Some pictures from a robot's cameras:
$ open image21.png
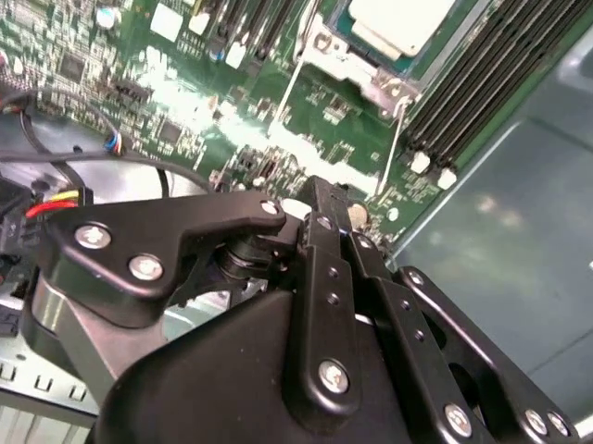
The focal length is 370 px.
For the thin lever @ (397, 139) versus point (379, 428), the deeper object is the thin lever @ (397, 139).
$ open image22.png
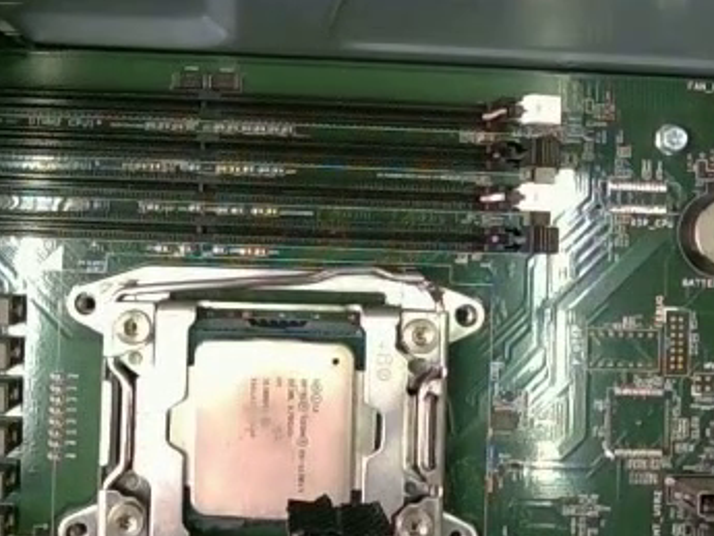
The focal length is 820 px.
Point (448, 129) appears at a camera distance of 20.5cm.
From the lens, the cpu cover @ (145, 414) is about 19.4cm away.
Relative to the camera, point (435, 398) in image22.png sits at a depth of 20.3cm.
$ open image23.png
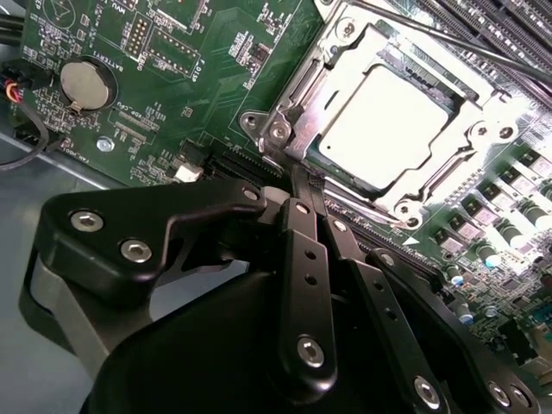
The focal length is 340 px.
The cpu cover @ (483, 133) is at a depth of 13.8cm.
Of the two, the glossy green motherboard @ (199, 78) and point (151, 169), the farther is point (151, 169).
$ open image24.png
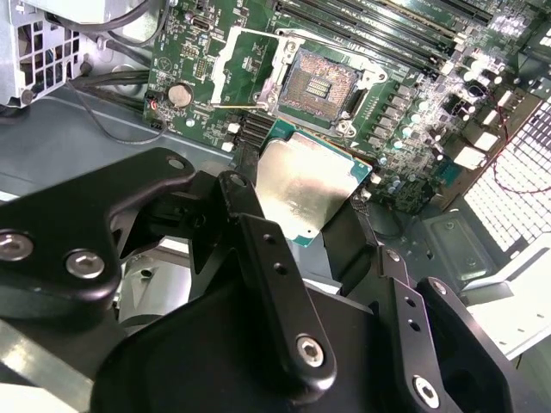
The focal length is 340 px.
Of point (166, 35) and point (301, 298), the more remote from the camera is point (166, 35).
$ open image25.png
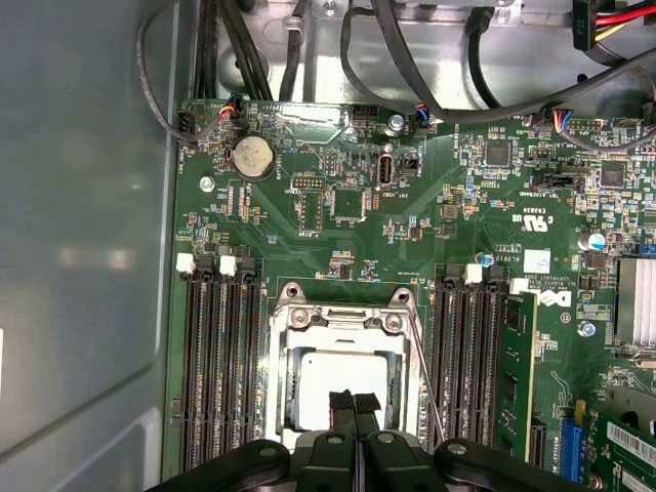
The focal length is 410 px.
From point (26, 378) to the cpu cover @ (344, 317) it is 12.6cm.
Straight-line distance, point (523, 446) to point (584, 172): 13.4cm.
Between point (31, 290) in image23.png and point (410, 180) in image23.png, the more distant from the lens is point (410, 180) in image23.png.
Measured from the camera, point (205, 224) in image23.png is 9.6cm away.
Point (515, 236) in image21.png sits 17.2cm from the camera.
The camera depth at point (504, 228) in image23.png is 17.0cm.
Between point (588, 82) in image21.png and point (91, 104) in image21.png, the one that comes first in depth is point (588, 82) in image21.png.
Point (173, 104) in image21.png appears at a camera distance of 20.4cm.
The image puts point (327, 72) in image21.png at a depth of 18.2cm.
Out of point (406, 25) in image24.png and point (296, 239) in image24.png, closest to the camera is point (296, 239) in image24.png.
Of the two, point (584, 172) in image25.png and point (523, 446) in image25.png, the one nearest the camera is point (523, 446) in image25.png.
